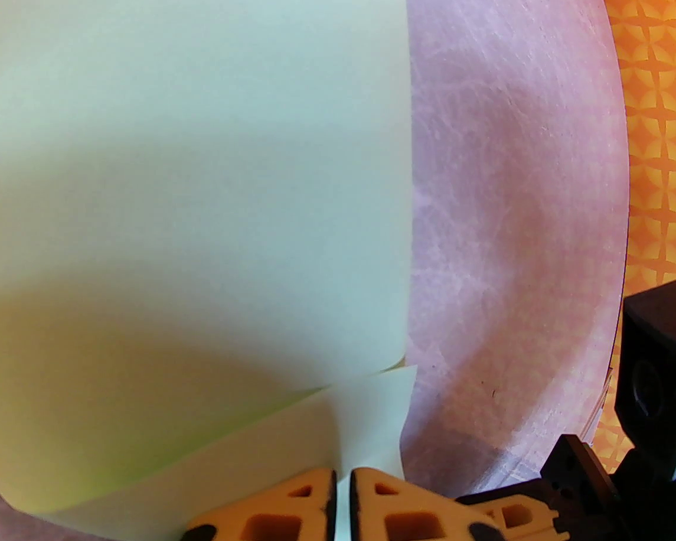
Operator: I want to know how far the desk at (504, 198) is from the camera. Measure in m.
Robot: 0.130 m
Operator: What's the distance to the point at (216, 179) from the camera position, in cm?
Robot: 6.2 cm
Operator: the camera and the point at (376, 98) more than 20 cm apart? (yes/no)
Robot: No
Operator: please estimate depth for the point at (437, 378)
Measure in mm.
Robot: 117 mm
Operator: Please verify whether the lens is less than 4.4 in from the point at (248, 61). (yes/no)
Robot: Yes
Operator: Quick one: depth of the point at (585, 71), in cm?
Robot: 21.0 cm
